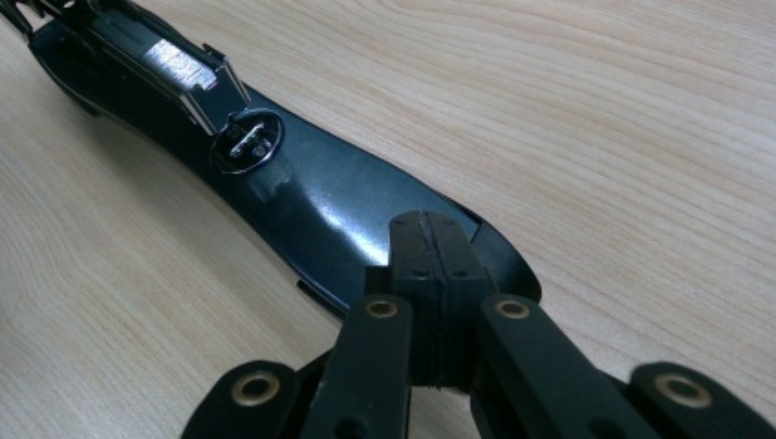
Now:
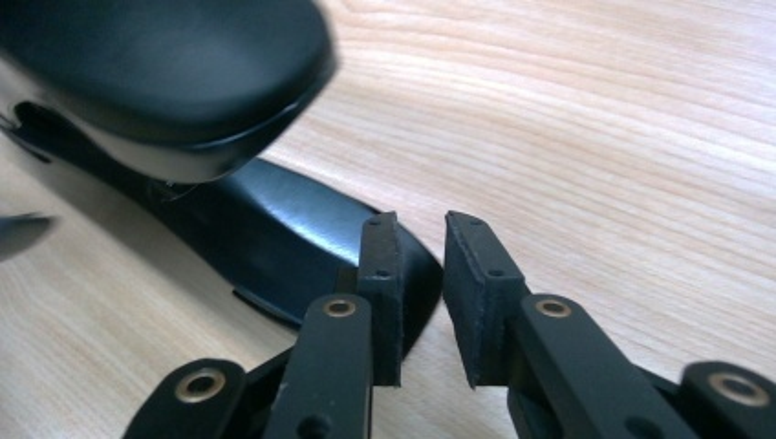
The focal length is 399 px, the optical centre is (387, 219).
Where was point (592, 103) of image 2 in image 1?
[711, 112]
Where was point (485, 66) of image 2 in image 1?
[587, 57]
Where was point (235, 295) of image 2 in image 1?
[299, 286]
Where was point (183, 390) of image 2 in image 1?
on the gripper
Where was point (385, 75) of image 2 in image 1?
[471, 56]
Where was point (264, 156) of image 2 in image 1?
[335, 132]
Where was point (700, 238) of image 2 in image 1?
out of view
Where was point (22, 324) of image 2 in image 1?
[67, 290]
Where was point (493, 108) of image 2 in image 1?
[594, 106]
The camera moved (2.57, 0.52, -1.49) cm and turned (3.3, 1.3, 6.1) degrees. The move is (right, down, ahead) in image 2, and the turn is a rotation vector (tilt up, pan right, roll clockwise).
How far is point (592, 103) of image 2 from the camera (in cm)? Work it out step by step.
Match in image 1: (711, 112)
Lens distortion: small
Corrected for the turn = (711, 112) rotated by (-3.3, -1.3, -6.1) degrees = (680, 106)
Shift in x = 680 - 592 = 88 px
Pixels from centre = 680 - 387 = 293 px
Depth = (focal length * move right - pixels from centre * move ahead) / shift = (399 * 2.57 - 293 * (-1.49)) / 88 = (1025.43 - (-436.57)) / 88 = 1462 / 88 = 16.6 cm
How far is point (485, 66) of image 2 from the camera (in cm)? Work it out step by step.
Match in image 1: (587, 57)
Lens distortion: small
Corrected for the turn = (587, 57) rotated by (-3.3, -1.3, -6.1) degrees = (555, 66)
Shift in x = 555 - 485 = 70 px
Pixels from centre = 555 - 387 = 168 px
Depth = (focal length * move right - pixels from centre * move ahead) / shift = (399 * 2.57 - 168 * (-1.49)) / 70 = (1025.43 - (-250.32)) / 70 = 1275.75 / 70 = 18.2 cm
